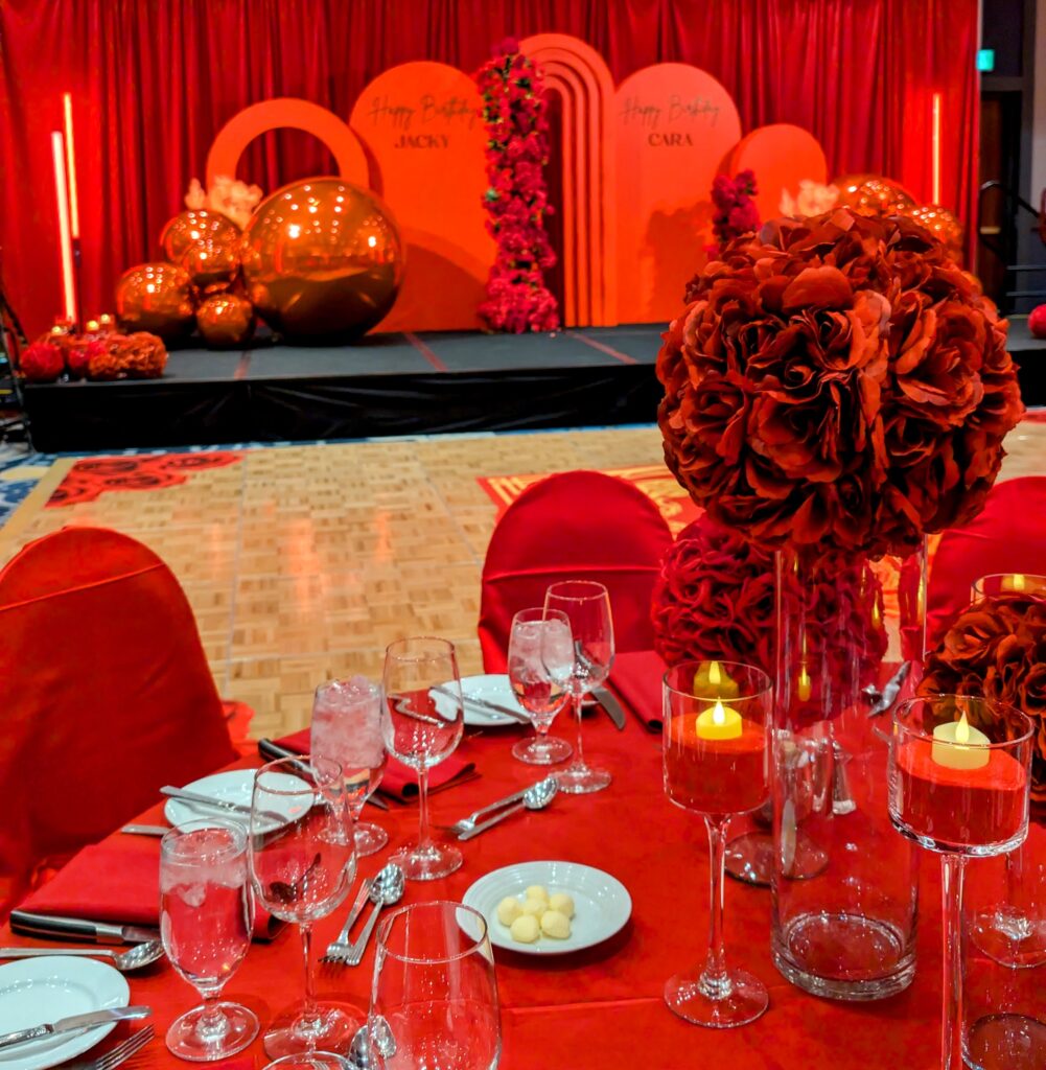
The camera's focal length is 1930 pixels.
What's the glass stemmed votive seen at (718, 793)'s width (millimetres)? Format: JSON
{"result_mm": 75}
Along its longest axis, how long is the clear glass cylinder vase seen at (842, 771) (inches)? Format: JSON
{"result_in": 14.1}
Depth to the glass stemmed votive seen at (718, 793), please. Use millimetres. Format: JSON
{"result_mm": 1527}
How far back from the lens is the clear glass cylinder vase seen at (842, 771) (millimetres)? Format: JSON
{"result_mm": 1553}
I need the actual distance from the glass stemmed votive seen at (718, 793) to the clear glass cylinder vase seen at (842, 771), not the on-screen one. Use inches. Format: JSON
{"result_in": 4.2}
